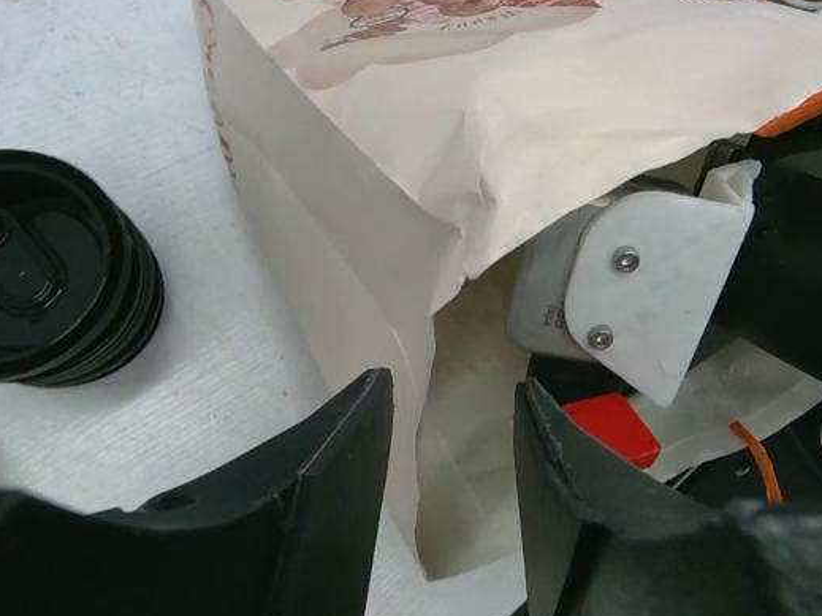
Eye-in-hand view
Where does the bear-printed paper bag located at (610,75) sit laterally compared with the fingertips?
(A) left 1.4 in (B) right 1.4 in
B

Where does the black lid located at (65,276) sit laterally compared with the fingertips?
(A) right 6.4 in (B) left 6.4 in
B

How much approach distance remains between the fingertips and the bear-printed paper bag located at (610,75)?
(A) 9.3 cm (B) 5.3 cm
B

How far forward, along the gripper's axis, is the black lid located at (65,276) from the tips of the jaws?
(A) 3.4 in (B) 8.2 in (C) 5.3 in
A

